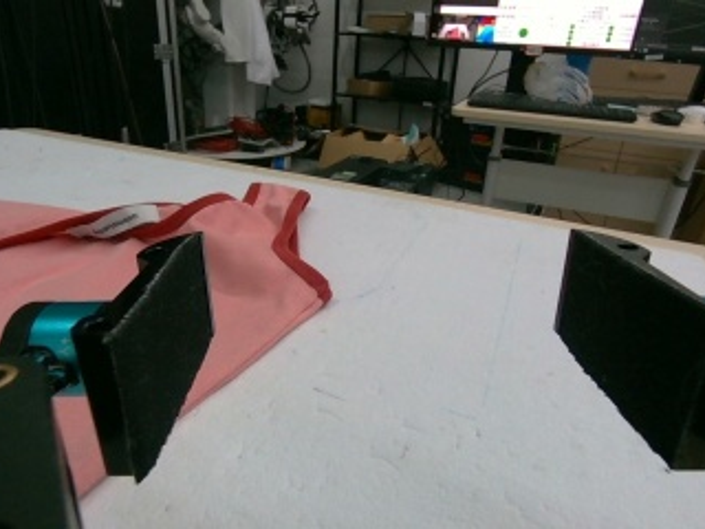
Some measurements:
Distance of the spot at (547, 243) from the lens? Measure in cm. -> 36.2 cm from the camera.
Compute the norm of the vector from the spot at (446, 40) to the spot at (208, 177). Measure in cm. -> Looks like 137.8 cm.
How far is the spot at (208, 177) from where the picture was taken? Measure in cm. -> About 46.4 cm from the camera.
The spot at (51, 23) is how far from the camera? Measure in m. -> Roughly 1.547 m.
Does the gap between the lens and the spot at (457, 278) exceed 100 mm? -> Yes.
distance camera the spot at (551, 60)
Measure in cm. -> It's about 149.0 cm away.
